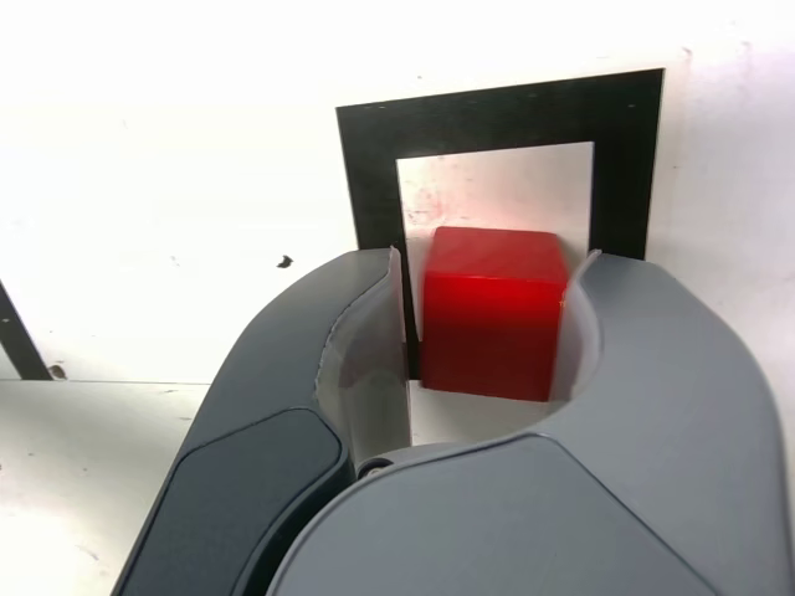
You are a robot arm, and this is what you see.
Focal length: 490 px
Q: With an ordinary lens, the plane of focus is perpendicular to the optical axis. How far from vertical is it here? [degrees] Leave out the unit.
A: 62
